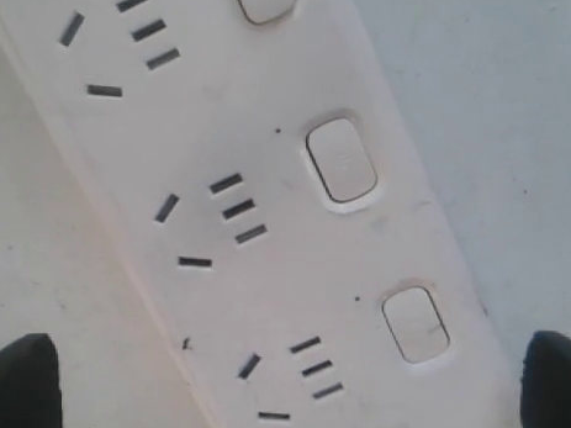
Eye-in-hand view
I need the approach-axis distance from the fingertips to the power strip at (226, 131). About 1 inch along the axis.
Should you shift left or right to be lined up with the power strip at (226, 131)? Left, I think.
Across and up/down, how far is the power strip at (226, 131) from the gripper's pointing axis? It's 0.014 m left and 0.042 m up in the gripper's frame.
